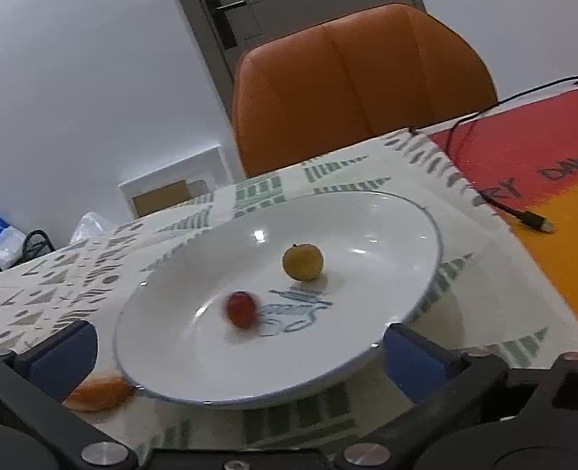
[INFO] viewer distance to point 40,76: 1.574 meters
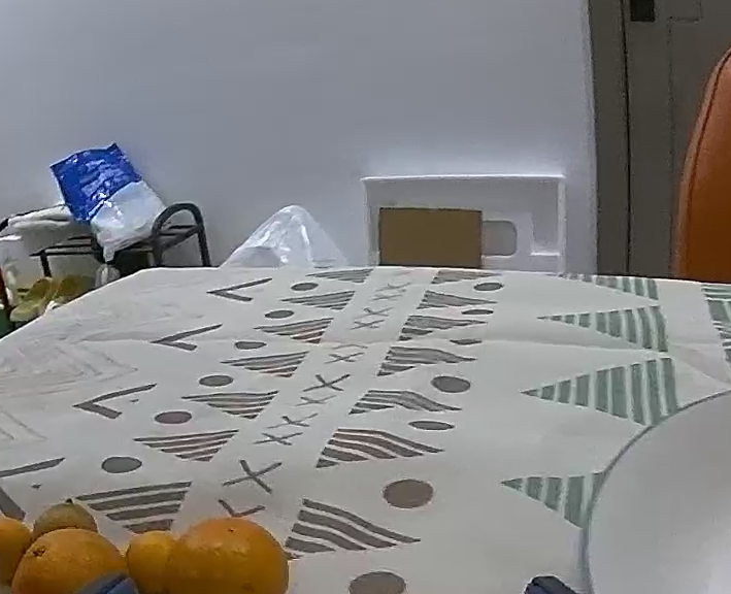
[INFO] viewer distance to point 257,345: 0.440 meters
